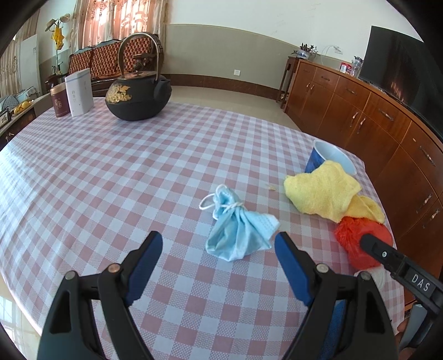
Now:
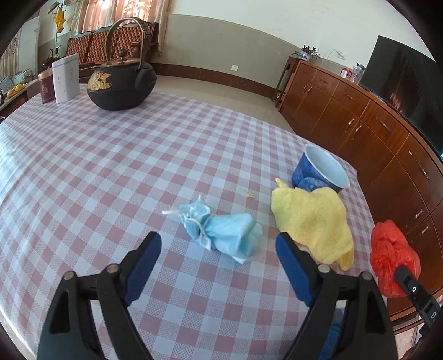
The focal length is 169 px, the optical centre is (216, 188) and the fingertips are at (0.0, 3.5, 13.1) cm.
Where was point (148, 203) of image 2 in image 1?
[184, 199]
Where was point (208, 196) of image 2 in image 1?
[236, 190]
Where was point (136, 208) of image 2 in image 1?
[173, 204]
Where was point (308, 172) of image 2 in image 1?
[318, 164]
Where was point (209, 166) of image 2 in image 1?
[232, 165]
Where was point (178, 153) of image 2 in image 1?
[203, 156]
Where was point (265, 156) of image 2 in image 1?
[279, 154]
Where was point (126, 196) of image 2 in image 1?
[163, 194]
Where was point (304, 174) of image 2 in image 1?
[315, 165]
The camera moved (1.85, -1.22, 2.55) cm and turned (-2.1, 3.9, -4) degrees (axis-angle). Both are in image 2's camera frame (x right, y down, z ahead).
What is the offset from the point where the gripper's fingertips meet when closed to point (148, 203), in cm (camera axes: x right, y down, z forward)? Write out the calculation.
Same point in image 1: (184, 199)
Lens distortion: too large to triangulate
Depth by eye ≈ 15.9 cm
Right of the camera ≈ -6.7 cm
Down from the camera ≈ 1.4 cm
Offset = (right, down, depth) − fingertips = (-6.7, 1.4, 15.9) − (0.0, 3.5, 13.1) = (-6.7, -2.1, 2.8) cm
Between the fingers? no
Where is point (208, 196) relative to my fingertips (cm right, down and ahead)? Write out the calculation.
Same point in image 1: (236, 190)
Lens distortion: too large to triangulate
Depth by eye ≈ 18.2 cm
Right of the camera = (x − centre x) × depth ÷ focal length = (208 − 216) × 18.2 ÷ 169 = -0.9 cm
Down from the camera = (y − centre y) × depth ÷ focal length = (196 − 188) × 18.2 ÷ 169 = 0.9 cm
Offset = (right, down, depth) − fingertips = (-0.9, 0.9, 18.2) − (0.0, 3.5, 13.1) = (-0.9, -2.6, 5.1) cm
Between the fingers? no
